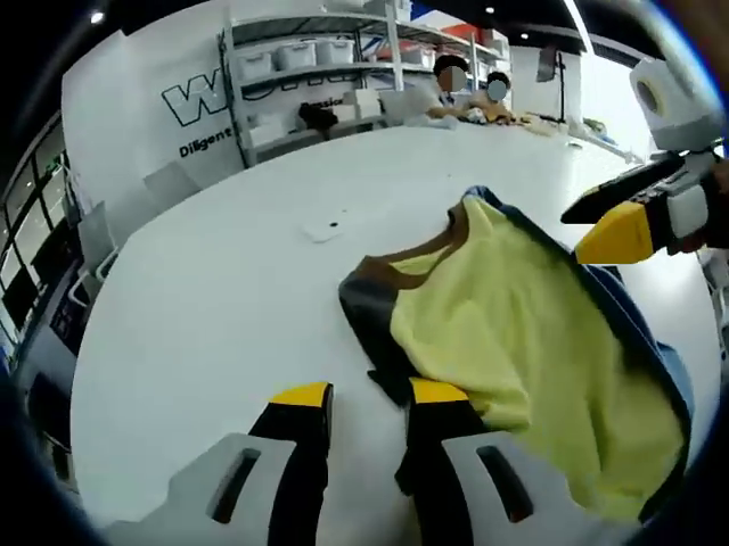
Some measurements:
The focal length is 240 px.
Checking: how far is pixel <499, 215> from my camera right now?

19.6 cm

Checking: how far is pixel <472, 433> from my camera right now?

6.1 cm

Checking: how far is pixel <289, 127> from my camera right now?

182.5 cm

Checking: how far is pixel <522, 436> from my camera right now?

8.2 cm

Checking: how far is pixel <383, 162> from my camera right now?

46.6 cm

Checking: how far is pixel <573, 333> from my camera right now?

11.3 cm

